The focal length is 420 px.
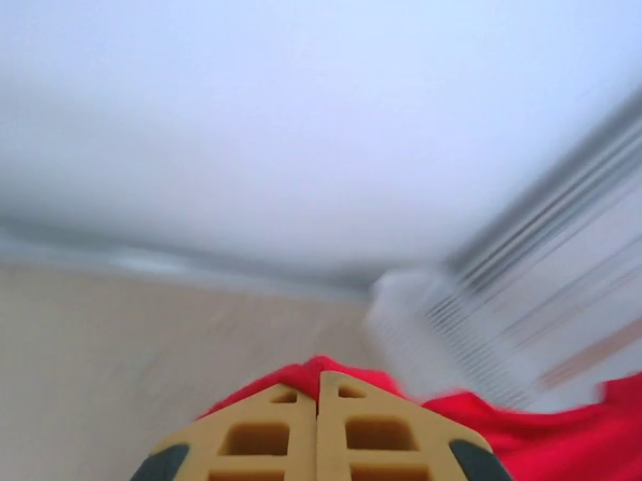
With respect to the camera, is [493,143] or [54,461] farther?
[493,143]

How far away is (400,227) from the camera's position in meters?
0.85

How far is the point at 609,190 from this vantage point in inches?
30.13

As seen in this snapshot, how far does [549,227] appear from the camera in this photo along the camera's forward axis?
2.734 feet

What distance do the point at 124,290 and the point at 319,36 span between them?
1.354ft

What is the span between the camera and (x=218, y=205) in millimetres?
667

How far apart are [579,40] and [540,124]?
0.490ft

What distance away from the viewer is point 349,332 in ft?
2.47

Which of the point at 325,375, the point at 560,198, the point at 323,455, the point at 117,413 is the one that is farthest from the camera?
the point at 560,198

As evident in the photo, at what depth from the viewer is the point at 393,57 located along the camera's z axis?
0.56 m

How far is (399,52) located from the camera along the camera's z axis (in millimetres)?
555

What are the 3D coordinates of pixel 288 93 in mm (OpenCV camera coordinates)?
(-43, -195, 554)

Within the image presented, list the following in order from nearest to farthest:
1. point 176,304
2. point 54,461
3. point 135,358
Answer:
point 54,461
point 135,358
point 176,304

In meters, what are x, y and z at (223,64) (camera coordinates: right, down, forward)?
(-0.117, -0.213, 0.501)

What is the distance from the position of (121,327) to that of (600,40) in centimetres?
79.6

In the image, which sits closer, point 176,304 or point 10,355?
point 10,355

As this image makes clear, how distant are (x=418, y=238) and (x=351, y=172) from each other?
28.4 cm

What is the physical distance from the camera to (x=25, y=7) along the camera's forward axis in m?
0.41

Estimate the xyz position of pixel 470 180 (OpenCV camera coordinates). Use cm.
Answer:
(28.5, -11.4, 80.4)

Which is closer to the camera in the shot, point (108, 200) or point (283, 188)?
point (108, 200)

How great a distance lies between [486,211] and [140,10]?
2.426ft

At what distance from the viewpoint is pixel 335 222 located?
780 mm

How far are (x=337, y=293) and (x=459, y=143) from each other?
34.9 centimetres
